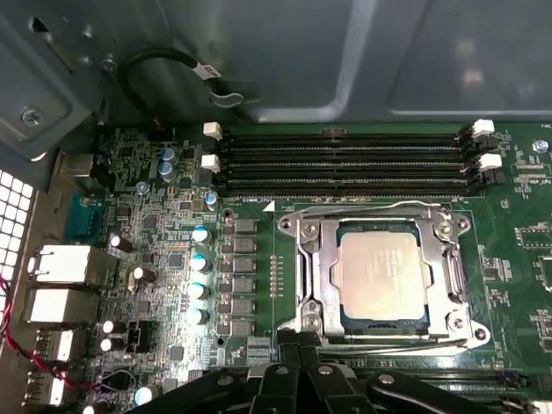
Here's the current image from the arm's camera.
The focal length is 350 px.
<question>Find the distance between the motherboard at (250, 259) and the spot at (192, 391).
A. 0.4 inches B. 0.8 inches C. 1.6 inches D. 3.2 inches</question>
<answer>D. 3.2 inches</answer>
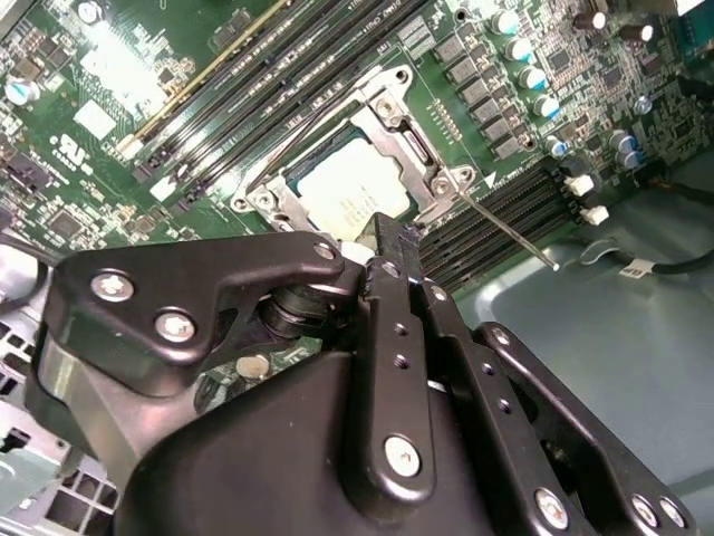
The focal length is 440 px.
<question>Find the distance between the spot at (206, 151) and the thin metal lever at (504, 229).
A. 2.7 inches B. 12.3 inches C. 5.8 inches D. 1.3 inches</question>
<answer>C. 5.8 inches</answer>
